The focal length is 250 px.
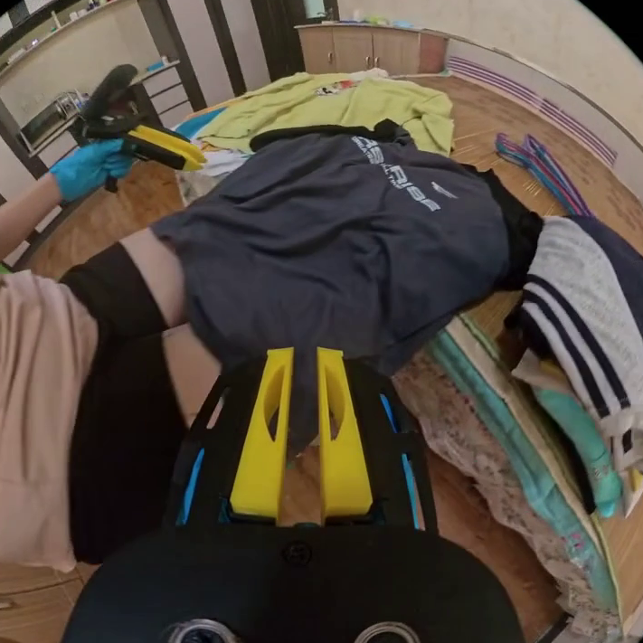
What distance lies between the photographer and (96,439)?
15.9 centimetres

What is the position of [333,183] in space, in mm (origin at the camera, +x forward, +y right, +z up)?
(412, 24, 240)

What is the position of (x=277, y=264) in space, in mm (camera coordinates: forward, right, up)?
(339, -59, 78)

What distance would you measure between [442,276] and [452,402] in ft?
0.704

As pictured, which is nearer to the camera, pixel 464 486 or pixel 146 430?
pixel 146 430

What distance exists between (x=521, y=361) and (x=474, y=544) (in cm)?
85.6

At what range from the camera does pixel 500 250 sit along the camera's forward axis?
342mm

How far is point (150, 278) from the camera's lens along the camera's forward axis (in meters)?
0.310

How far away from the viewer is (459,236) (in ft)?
1.178

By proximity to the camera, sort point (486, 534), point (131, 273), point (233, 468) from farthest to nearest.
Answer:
point (486, 534), point (131, 273), point (233, 468)

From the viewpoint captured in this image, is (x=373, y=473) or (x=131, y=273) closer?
(x=373, y=473)

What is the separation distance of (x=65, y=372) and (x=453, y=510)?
1052 millimetres

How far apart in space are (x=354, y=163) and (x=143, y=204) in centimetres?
198.0

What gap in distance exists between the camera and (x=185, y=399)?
20.7cm

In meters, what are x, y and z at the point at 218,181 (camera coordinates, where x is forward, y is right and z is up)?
(0.561, -0.248, 0.360)

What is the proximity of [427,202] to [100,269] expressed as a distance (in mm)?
542

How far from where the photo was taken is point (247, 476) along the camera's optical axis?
0.193 ft

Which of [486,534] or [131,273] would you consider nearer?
[131,273]

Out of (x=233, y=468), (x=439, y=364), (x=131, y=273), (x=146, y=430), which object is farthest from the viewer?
(x=439, y=364)

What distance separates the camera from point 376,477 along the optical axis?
0.202 ft

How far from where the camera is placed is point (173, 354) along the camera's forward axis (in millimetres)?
234

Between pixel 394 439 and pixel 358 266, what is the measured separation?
0.961 ft

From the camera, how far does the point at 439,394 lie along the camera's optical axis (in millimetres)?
419
